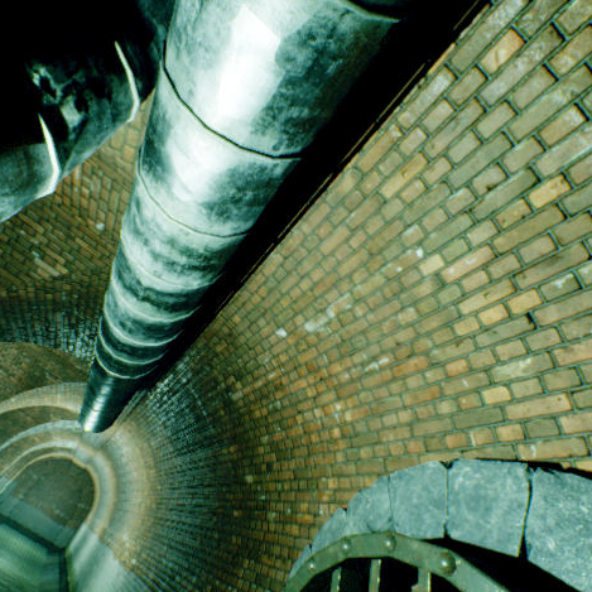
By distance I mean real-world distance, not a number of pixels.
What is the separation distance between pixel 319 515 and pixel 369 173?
2.61 meters

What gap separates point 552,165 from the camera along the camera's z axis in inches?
70.1

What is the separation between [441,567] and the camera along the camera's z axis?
1.49 m

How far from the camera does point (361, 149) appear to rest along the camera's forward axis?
2.25 metres

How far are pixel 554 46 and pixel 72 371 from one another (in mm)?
8617

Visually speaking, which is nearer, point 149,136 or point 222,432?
point 149,136

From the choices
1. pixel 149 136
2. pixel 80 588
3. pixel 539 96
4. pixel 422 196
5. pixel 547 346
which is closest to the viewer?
pixel 149 136

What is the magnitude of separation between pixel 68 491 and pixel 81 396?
2033 cm

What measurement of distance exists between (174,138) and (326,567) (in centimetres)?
214

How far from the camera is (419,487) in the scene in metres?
2.19

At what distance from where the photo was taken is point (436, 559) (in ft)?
5.07

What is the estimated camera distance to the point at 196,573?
191 inches

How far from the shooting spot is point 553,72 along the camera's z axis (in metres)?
1.67

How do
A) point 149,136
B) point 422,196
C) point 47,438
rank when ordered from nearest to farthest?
1. point 149,136
2. point 422,196
3. point 47,438

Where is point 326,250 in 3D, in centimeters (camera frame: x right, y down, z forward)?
(19, -29, 276)

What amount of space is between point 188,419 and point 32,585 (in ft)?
41.4

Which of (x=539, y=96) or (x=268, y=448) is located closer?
(x=539, y=96)

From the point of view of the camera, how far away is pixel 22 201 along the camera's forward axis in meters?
1.18

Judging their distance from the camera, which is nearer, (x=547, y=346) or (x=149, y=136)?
(x=149, y=136)

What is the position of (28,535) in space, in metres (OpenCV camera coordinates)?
(-16.11, 14.44, 21.76)

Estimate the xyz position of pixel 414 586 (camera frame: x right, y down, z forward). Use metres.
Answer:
(0.66, 1.65, 2.25)

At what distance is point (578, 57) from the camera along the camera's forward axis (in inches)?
63.5

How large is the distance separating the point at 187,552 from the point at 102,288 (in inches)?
159
